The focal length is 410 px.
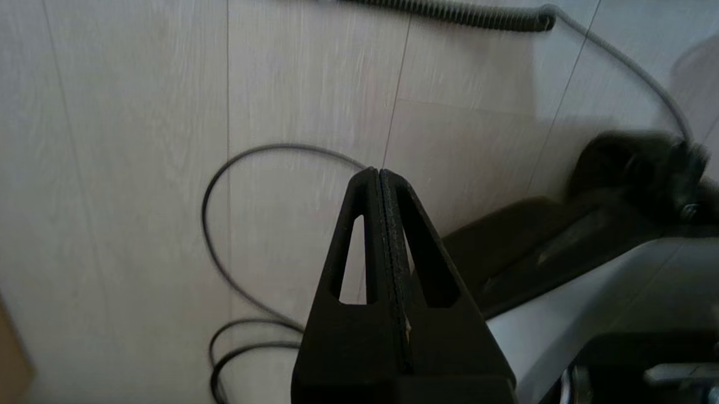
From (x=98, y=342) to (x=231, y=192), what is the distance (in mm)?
415

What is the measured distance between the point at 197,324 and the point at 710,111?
2.644 feet

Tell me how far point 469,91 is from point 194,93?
343 mm

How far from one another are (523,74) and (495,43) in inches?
2.08

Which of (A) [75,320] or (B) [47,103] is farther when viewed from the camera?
(A) [75,320]

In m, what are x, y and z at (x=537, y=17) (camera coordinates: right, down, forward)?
(0.193, -0.200, 0.448)

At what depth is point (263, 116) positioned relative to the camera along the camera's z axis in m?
0.518

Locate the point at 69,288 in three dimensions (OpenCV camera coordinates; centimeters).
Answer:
(-48.3, 14.4, 65.5)

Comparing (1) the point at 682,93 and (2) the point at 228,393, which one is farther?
(2) the point at 228,393

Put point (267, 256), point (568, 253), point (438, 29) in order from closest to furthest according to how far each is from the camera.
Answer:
1. point (568, 253)
2. point (438, 29)
3. point (267, 256)

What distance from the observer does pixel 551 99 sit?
51.3 cm

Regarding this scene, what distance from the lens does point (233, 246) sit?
2.020 feet

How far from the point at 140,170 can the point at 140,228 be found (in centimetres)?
10.0

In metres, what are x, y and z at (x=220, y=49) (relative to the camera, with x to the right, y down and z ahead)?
(-0.166, -0.182, 0.477)

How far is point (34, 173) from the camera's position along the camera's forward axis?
55.6cm

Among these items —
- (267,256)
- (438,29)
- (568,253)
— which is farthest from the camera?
(267,256)

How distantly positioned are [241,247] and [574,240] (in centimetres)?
44.9

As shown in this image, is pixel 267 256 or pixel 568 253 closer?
pixel 568 253

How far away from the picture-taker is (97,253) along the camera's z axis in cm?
62.2

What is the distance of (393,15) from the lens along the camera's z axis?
18.15 inches

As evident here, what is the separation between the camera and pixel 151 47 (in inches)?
18.71

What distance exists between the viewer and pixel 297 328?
687mm

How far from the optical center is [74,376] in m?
0.749
